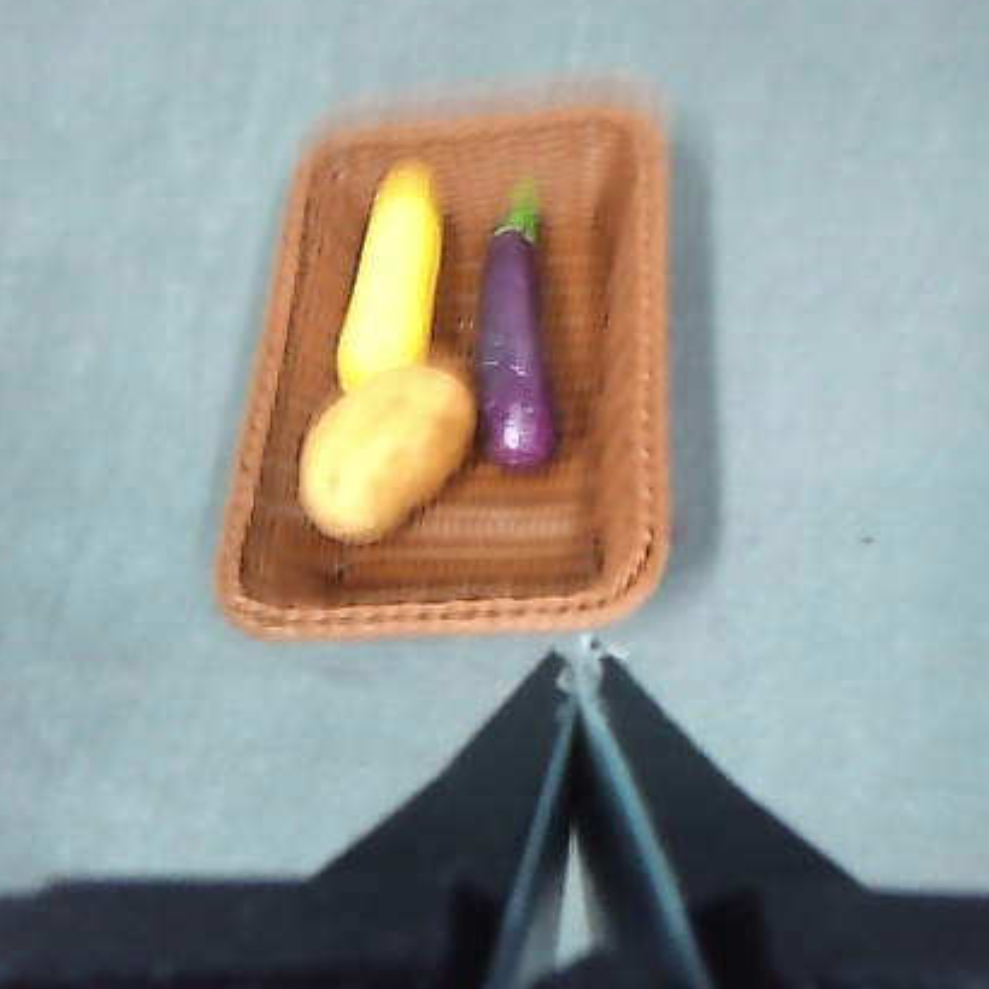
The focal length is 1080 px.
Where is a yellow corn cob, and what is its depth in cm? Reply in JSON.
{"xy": [389, 273], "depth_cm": 53.8}
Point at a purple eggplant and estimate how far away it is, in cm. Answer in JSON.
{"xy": [512, 348], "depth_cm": 50.6}
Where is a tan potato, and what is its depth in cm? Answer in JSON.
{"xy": [384, 449], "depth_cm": 47.1}
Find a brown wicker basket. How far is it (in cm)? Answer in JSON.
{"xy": [621, 372], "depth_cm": 50.4}
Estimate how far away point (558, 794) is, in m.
0.100
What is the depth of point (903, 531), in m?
0.496
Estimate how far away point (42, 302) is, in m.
0.628
